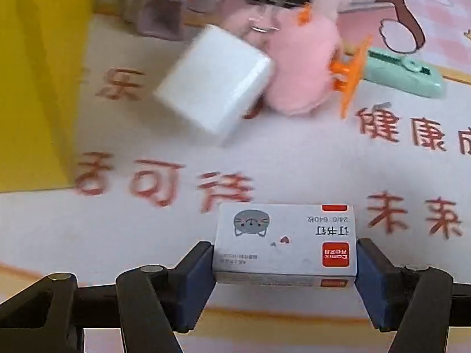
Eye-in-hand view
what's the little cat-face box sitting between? it's between the two black gripper fingers.
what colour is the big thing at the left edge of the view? it's yellow.
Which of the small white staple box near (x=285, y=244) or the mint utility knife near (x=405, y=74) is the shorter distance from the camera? The small white staple box.
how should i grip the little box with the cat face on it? gently, by its two ends
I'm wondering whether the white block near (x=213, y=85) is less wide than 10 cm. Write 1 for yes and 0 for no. 1
